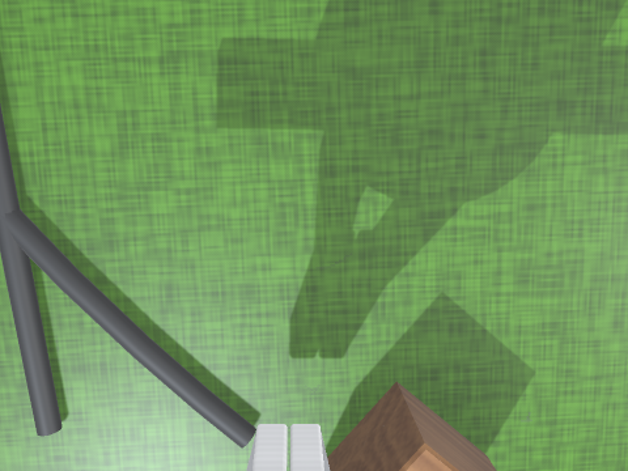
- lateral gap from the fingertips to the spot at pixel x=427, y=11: 3.9 cm to the right
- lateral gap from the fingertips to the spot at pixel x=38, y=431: 7.2 cm to the left
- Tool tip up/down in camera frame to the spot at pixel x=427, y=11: up
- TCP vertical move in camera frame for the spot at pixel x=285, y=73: up
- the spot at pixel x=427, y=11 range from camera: 15.6 cm
